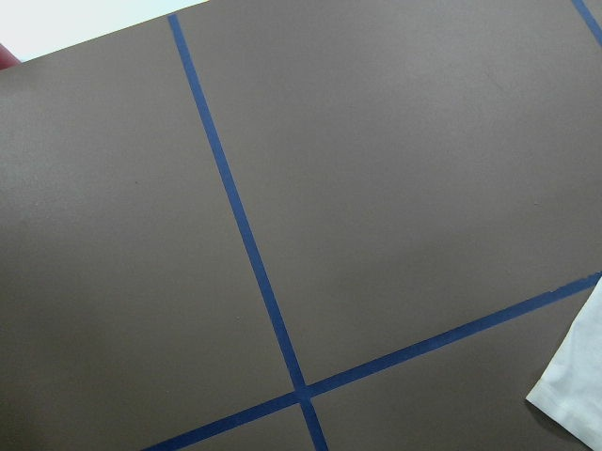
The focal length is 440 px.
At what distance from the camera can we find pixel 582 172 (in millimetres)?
408

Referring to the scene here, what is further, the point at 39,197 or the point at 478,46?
the point at 478,46

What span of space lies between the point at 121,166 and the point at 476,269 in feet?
1.122

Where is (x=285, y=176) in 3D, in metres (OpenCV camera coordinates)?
(-0.015, -0.049, 0.413)

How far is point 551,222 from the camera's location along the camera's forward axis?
397mm

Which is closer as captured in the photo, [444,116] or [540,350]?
[540,350]

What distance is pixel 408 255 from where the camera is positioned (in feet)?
1.289

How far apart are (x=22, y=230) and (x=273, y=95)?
269 millimetres

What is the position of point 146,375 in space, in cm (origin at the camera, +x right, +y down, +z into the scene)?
(-13.2, 12.6, 37.3)

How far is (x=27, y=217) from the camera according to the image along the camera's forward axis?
0.409 metres

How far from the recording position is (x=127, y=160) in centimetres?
42.0

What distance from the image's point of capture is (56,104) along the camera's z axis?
0.435 metres

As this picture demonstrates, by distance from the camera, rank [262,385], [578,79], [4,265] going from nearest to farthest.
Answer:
1. [262,385]
2. [4,265]
3. [578,79]

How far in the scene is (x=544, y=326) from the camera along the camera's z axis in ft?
1.233

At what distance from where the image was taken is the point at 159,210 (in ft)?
1.337

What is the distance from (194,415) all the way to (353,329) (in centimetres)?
15.2

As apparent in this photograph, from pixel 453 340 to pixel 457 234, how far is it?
9.4cm

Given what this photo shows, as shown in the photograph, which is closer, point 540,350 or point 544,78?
point 540,350

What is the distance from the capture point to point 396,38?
1.459 ft

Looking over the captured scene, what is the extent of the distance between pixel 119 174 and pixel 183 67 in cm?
12.7

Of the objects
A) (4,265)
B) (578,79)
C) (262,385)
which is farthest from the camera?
(578,79)

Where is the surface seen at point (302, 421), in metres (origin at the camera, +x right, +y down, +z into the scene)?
(0.001, 0.160, 0.362)

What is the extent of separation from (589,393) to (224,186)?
361 mm
